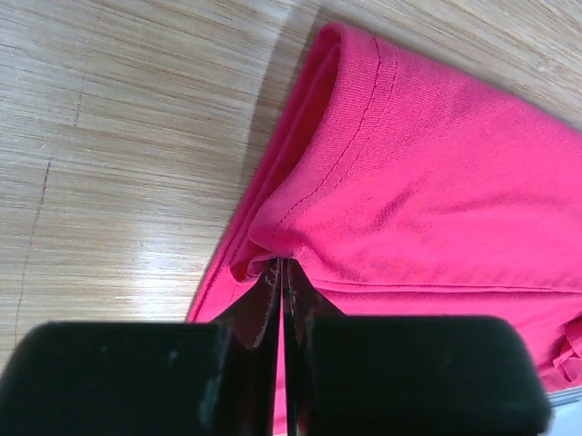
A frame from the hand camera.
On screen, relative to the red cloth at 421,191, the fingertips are lower.
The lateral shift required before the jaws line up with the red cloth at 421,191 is 6cm right.
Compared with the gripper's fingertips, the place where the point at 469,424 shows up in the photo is lower.
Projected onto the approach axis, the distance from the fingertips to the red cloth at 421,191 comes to 3cm.
